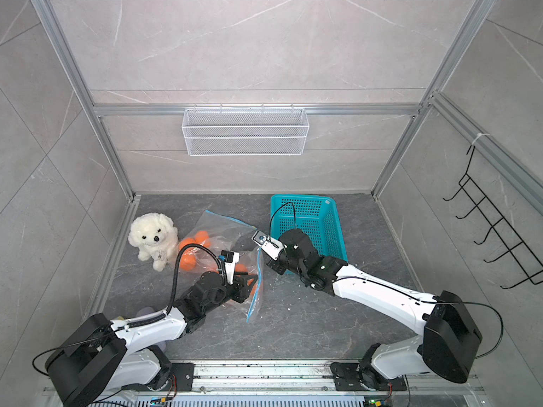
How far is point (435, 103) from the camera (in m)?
0.867
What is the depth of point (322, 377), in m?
0.762
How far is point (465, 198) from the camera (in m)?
0.782
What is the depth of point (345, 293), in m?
0.553
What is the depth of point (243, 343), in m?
0.814
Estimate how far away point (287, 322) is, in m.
0.856
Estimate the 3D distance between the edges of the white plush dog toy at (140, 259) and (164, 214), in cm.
23.1
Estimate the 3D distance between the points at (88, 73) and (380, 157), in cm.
115.9
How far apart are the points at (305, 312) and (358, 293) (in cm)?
38.5
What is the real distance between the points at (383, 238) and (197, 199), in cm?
82.6
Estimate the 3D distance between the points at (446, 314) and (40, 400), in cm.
102.9
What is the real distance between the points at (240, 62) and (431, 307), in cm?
82.3
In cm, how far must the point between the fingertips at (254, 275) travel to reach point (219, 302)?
16.1
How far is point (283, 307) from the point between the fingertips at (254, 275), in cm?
18.0
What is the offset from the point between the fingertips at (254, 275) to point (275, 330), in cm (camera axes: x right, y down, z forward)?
7.0, 18.5, 2.3
